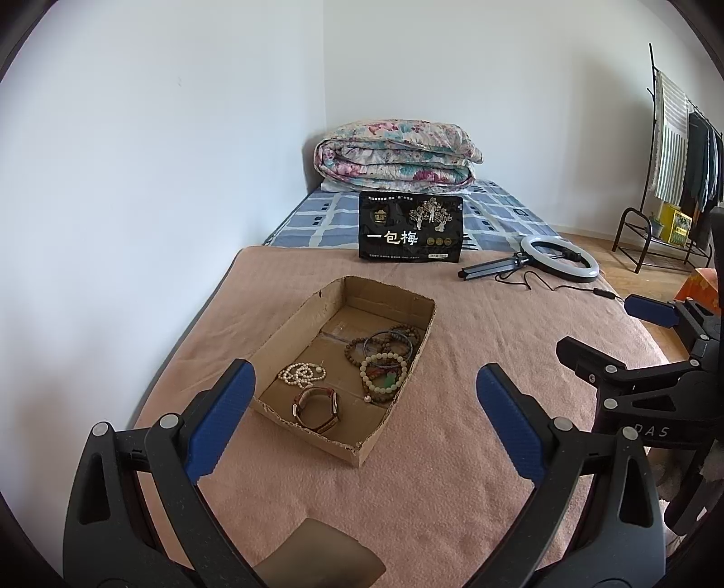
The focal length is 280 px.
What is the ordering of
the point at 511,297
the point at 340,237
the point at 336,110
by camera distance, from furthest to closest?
the point at 336,110 → the point at 340,237 → the point at 511,297

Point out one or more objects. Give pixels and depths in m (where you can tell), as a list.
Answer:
- black snack bag [411, 233]: 0.600 m
- folded floral quilt [396, 156]: 1.112 m
- shallow cardboard box [294, 324]: 0.380 m
- white pearl strand [301, 373]
- clothes rack [652, 120]
- brown-strap watch [317, 405]: 0.317 m

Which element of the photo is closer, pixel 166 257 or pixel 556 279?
pixel 166 257

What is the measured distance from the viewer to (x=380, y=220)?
1.944 feet

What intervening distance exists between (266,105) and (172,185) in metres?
0.497

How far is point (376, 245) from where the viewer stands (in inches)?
23.76

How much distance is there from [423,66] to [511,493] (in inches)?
71.38

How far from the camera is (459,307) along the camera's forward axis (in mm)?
486

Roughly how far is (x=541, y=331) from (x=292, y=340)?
41.9cm

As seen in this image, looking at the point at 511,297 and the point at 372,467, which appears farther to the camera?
the point at 511,297

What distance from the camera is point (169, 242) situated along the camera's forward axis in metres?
0.397

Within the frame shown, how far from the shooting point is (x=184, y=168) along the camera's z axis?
16.14 inches

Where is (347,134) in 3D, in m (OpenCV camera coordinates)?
(-0.064, -0.628, 1.041)

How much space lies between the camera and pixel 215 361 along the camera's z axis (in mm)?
376

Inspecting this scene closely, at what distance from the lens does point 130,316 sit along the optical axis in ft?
1.009

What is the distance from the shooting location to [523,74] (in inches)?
44.77

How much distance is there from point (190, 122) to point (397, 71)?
1.364 metres

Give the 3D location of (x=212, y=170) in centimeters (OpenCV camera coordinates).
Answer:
(-32.3, -24.7, 50.1)
